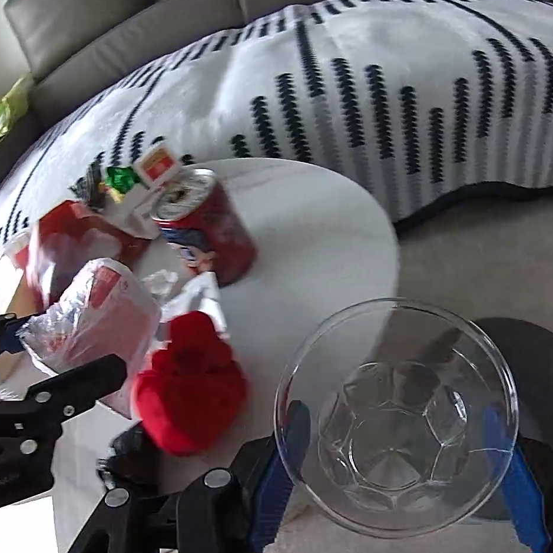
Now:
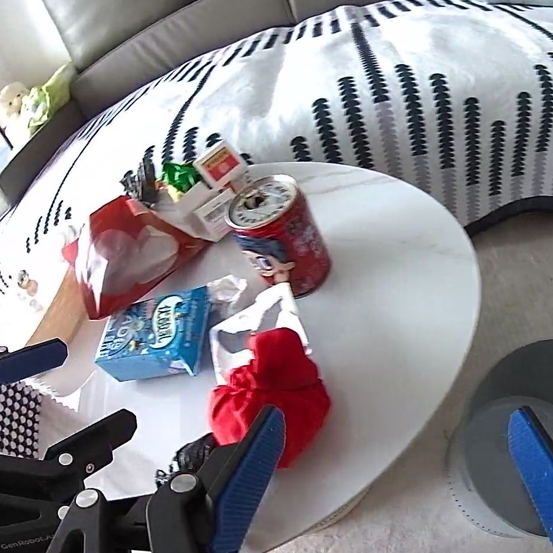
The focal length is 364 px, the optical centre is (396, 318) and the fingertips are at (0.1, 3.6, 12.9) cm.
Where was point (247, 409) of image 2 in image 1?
[165, 391]
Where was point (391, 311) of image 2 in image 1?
[310, 294]
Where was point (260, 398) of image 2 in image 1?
[176, 380]
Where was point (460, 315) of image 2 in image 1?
[377, 295]
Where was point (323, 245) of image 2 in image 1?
[245, 235]
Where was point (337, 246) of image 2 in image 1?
[263, 236]
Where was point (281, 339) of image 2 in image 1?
[193, 322]
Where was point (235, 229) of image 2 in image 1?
[160, 223]
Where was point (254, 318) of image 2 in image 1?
[180, 307]
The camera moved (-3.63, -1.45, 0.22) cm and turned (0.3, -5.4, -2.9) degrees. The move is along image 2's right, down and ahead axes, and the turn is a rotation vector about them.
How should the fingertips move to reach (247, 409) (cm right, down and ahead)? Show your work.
Match in image 1: (165, 391)
Lens distortion: too large to triangulate
Depth ≈ 18.5 cm
Right of the camera ≈ -8.2 cm
Down from the camera ≈ 5.0 cm
From the fingertips = (right, down, depth) - fingertips = (-8.2, 5.0, 18.5) - (0.1, 3.6, 12.9) = (-8.3, 1.4, 5.6) cm
Is that point where the fingertips would close? no
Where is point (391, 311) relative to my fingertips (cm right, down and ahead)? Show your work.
Match in image 1: (310, 294)
Lens distortion: small
Without the rotation = (310, 294) rotated by (-0.3, 5.4, 2.9) degrees = (347, 293)
Parallax in x = 347 - 391 = -44 px
Pixels from centre = 347 - 396 = -49 px
Depth = (focal length · move right - pixels from centre · move ahead) / parallax = (364 · (-3.63) - (-49) · 0.22) / (-44) = (-1321.32 - (-10.78)) / (-44) = -1310.54 / (-44) = 29.8 cm
Right of the camera = (x - centre x) · depth / focal length = (391 - 396) · 29.8 / 364 = -0.4 cm
Down from the camera = (y - centre y) · depth / focal length = (311 - 318) · 29.8 / 364 = -0.6 cm
From the fingertips = (right, down, depth) - fingertips = (-0.4, -0.6, 29.8) - (0.1, 3.6, 12.9) = (-0.5, -4.2, 16.9) cm
Is that point where the fingertips would close? no
